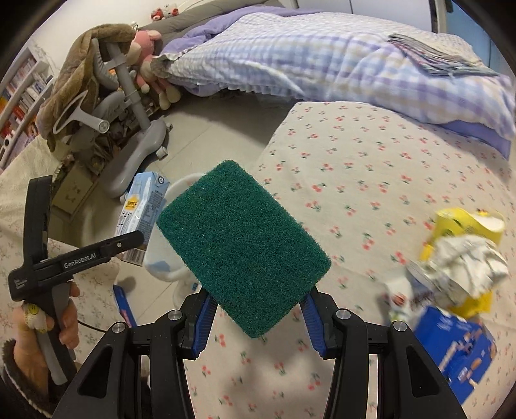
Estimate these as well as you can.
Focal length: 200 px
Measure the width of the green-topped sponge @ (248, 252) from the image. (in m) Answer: Around 0.054 metres across.
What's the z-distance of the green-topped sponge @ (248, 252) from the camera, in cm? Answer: 9.3 centimetres.
